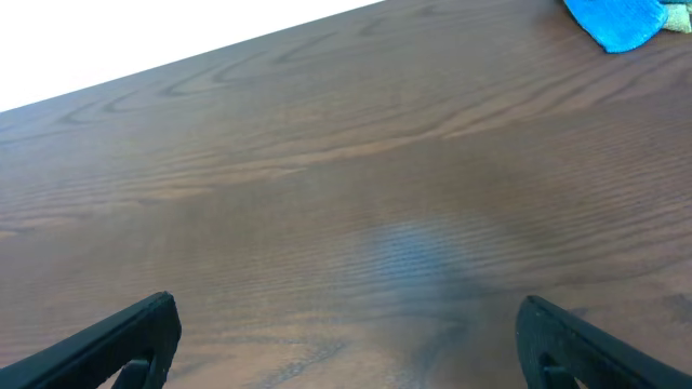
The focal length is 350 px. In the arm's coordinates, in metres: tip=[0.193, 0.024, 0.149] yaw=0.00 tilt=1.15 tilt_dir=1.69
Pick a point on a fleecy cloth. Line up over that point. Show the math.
Fleecy cloth: pixel (621, 22)
Spot straight below the gripper: below the picture
Offset right in the picture: about 0.258 m
Offset up in the picture: about 0.333 m
Picture right, in the arm's axes = (cos(yaw), sin(yaw)) = (cos(0.00), sin(0.00)) = (1.000, 0.000)
Picture up, in the arm's axes = (-sin(yaw), cos(yaw)) = (0.000, 1.000)
Move = offset right * picture right + offset up * picture up = 0.258 * (1.000, 0.000) + 0.333 * (0.000, 1.000) = (0.258, 0.333) m
Target = tip + move = (0.193, 0.024) + (0.258, 0.333) = (0.451, 0.357) m
Length of the move = sqrt(0.258^2 + 0.333^2) = 0.421 m
Lined up before moving (within 0.02 m)? 0.421 >= 0.02, so no
